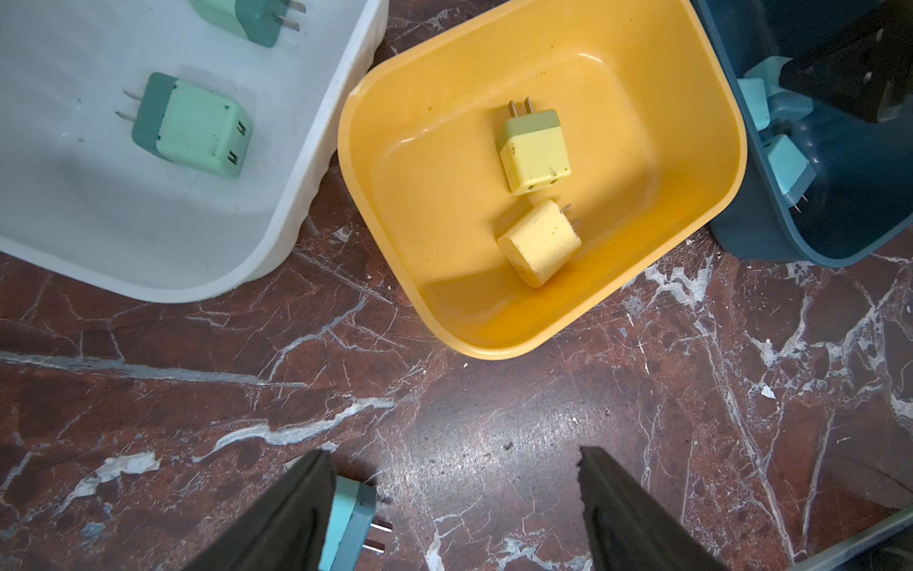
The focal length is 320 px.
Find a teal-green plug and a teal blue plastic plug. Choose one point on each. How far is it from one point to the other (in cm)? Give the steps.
Teal-green plug: at (191, 125), depth ≈ 18.0 cm
Teal blue plastic plug: at (353, 512), depth ≈ 19.3 cm
Offset in the image plane ≈ 22.9 cm
Depth offset = 19.3 − 18.0 = 1.3 cm
Distance = √(offset in the image plane² + depth offset²) = √(22.9² + 1.3²) = 22.9 cm
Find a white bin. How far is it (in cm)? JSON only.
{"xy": [157, 231], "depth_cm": 19.8}
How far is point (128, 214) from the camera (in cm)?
19.5
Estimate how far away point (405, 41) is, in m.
0.235
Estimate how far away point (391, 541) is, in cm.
22.2
